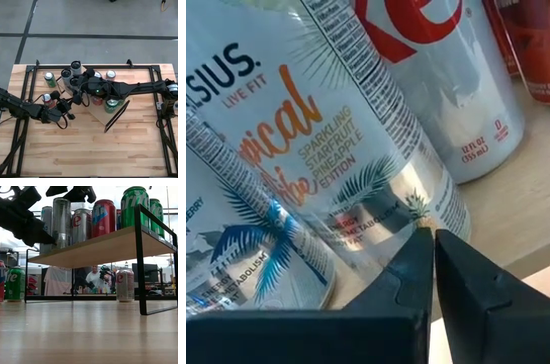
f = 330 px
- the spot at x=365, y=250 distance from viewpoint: 122 mm
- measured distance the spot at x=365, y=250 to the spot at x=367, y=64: 65 mm
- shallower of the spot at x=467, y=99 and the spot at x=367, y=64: The spot at x=367, y=64
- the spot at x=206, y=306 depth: 127 mm
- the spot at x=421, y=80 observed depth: 124 mm
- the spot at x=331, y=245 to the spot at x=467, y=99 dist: 79 mm
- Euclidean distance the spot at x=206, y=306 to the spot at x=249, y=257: 24 mm
